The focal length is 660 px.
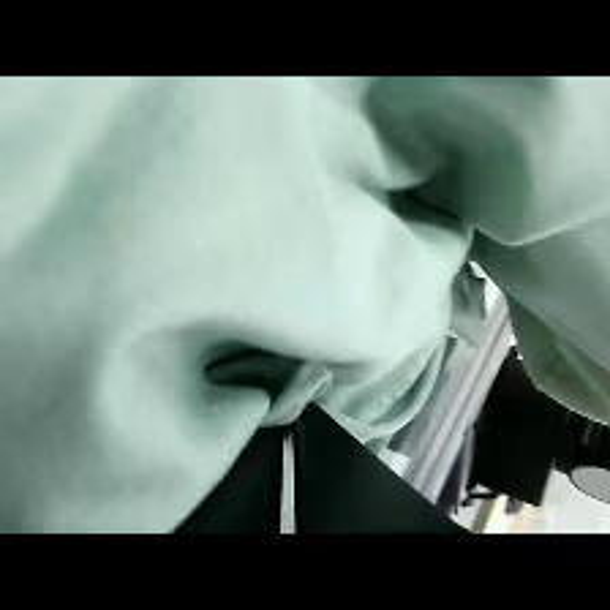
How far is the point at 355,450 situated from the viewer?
0.132 metres

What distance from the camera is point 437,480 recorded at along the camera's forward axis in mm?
532

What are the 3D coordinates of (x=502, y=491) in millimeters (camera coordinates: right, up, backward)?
(214, -172, -640)

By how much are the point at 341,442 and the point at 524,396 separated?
0.498m

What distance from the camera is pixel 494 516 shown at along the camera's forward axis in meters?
0.794

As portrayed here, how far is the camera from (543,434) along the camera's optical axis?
57.5 cm

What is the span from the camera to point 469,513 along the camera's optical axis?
70.4 centimetres

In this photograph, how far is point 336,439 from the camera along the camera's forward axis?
13.6 centimetres

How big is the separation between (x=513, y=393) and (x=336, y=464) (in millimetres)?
506

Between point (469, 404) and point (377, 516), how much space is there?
0.490m

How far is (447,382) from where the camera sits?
1.768 ft

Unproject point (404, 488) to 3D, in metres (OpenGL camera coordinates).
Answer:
(0.022, -0.032, -0.119)

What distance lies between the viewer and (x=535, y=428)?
0.578 m

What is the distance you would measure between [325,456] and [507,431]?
0.506 meters

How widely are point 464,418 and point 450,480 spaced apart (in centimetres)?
6.4

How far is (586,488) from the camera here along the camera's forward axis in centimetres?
57.0

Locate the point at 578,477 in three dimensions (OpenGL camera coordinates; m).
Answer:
(0.257, -0.142, -0.571)

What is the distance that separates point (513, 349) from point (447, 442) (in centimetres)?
14.4
